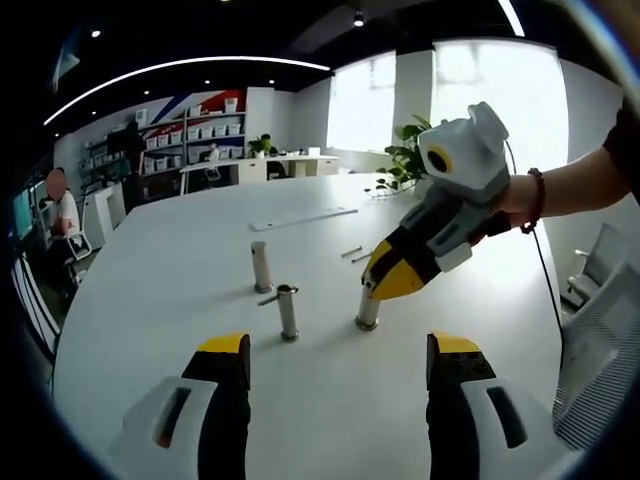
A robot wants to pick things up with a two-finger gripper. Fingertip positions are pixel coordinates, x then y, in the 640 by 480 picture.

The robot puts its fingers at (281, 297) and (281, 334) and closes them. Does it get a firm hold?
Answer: Yes

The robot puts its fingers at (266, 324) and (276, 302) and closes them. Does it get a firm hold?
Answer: Yes

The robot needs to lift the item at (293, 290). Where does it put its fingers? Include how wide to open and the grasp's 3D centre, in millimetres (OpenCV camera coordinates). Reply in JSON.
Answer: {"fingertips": [[252, 322], [307, 302]], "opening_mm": 59, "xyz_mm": [-49, 65, 187]}

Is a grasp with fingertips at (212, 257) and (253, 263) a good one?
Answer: No

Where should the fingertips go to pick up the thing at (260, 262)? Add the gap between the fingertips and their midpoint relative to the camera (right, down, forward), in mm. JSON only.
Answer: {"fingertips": [[241, 271], [281, 262]], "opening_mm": 53, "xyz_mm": [-89, 30, 251]}

